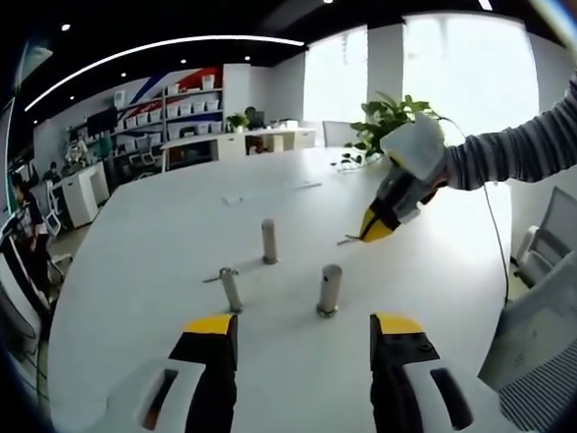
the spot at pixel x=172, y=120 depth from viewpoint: 4.10 meters
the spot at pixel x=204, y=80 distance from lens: 4.09 meters
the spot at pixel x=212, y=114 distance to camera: 4.52 meters
